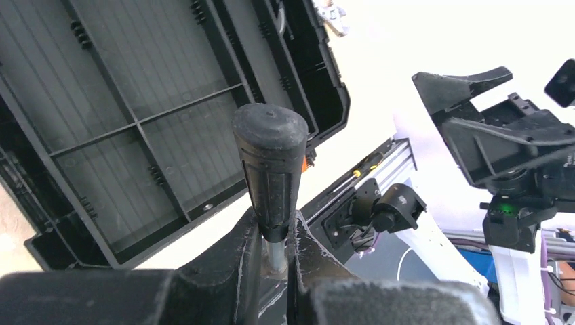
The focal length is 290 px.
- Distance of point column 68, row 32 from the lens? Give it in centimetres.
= 20.0
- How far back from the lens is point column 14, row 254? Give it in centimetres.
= 30.0
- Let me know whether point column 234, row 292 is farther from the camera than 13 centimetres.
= no
